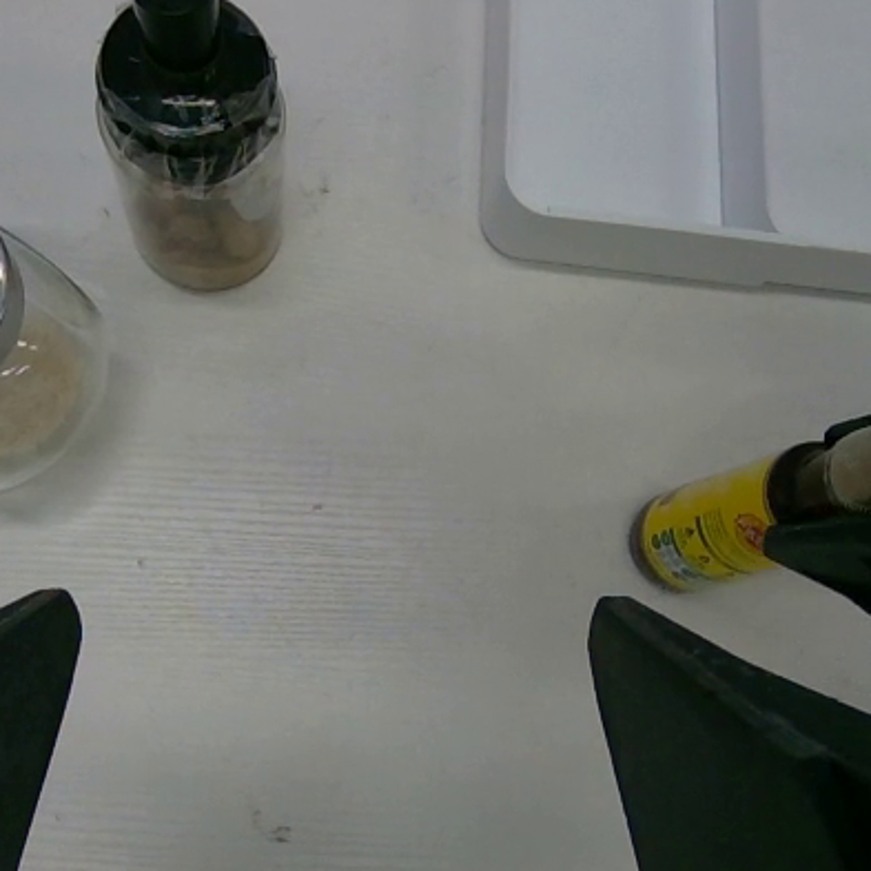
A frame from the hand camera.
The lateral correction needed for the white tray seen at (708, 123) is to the right.
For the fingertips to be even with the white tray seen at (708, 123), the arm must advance 0.329 metres.
